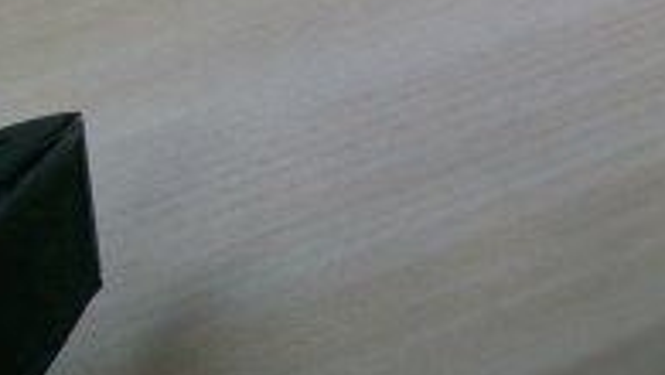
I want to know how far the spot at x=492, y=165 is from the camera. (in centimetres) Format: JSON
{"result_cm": 12.1}
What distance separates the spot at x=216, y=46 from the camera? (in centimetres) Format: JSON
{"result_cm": 13.2}
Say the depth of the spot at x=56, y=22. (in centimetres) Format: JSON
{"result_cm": 13.6}
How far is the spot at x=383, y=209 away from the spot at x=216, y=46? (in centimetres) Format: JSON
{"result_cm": 4.2}
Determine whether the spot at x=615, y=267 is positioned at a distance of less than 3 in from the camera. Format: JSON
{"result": false}
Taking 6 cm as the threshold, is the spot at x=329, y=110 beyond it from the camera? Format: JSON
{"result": true}
